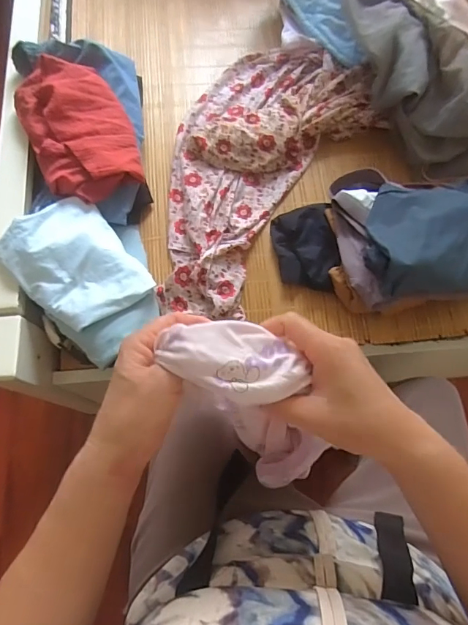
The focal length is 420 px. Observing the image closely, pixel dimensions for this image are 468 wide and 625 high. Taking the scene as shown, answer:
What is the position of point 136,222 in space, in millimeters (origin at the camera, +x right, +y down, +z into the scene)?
(-171, -158, 740)

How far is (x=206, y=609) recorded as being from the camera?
0.284 metres

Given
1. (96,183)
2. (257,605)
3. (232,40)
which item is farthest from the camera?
(232,40)

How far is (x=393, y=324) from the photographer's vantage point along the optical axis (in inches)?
27.22

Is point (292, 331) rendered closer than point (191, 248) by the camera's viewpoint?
Yes

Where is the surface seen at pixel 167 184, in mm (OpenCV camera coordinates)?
(-121, -235, 772)

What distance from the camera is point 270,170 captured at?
2.582 ft

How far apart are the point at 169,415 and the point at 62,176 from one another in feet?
1.638

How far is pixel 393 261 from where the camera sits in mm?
585

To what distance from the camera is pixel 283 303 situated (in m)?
0.718

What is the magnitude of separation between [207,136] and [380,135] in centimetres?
35.0

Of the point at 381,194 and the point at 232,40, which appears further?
the point at 232,40

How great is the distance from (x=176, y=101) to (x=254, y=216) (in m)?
0.310

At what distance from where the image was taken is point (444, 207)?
64.1cm

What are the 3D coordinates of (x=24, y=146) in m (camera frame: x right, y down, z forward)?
(-0.361, -0.285, 0.726)

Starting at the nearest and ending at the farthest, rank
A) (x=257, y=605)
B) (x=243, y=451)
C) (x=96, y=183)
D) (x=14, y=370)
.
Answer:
(x=257, y=605)
(x=243, y=451)
(x=14, y=370)
(x=96, y=183)

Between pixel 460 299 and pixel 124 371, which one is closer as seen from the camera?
pixel 124 371

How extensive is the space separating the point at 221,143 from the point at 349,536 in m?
0.645

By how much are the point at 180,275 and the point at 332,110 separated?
0.425 metres

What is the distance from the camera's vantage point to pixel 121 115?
731mm

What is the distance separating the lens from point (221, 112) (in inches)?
32.40

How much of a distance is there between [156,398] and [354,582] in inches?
8.50

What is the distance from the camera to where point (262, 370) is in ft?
1.001
